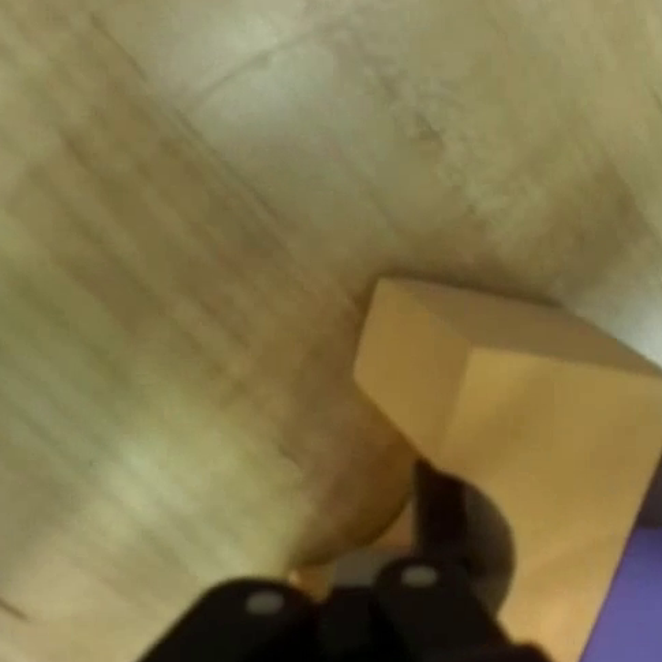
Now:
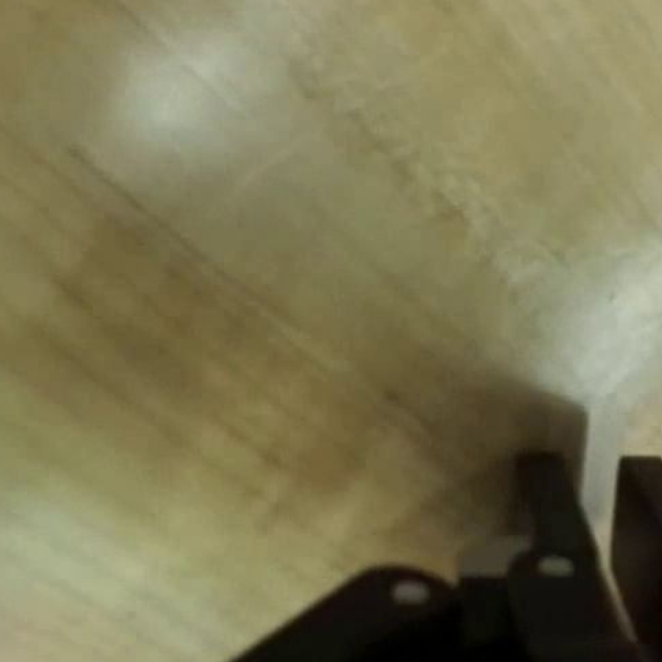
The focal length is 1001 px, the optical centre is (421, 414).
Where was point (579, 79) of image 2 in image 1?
[561, 31]
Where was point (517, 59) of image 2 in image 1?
[506, 2]
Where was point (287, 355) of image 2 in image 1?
[263, 241]
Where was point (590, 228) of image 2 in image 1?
[557, 172]
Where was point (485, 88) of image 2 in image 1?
[473, 24]
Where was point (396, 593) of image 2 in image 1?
on the gripper
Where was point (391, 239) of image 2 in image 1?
[371, 150]
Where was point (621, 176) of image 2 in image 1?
[591, 129]
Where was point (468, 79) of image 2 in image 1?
[459, 14]
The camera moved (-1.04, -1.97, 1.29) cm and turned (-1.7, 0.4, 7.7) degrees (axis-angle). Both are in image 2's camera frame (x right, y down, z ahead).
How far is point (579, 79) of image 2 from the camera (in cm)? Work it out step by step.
Same point in image 1: (561, 31)
Lens distortion: small
Corrected for the turn = (561, 31) rotated by (1.7, -0.4, -7.7) degrees = (500, -18)
Disparity in y = -18 - 79 = -97 px
Pixels from centre = -18 - 414 = -432 px
Depth = (focal length * move down - pixels from centre * move ahead) / disparity = (1001 * (-1.97) - (-432) * 1.29) / (-97) = (-1971.97 - (-557.28)) / (-97) = -1414.69 / (-97) = 14.6 cm
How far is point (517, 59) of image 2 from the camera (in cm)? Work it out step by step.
Same point in image 1: (506, 2)
Lens distortion: small
Corrected for the turn = (506, 2) rotated by (1.7, -0.4, -7.7) degrees = (441, -40)
Disparity in y = -40 - 59 = -99 px
Pixels from centre = -40 - 414 = -454 px
Depth = (focal length * move down - pixels from centre * move ahead) / disparity = (1001 * (-1.97) - (-454) * 1.29) / (-99) = (-1971.97 - (-585.66)) / (-99) = -1386.31 / (-99) = 14.0 cm
